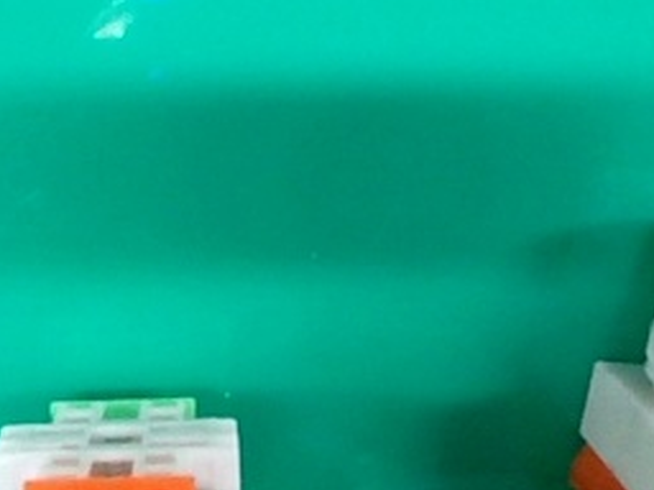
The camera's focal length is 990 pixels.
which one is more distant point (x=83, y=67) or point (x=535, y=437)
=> point (x=535, y=437)
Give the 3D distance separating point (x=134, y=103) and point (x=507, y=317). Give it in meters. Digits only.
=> 0.072
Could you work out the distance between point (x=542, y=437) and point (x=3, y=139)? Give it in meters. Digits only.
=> 0.106
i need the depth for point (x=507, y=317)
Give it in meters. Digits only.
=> 0.174
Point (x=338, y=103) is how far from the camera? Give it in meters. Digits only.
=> 0.159
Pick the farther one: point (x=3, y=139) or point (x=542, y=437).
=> point (x=542, y=437)
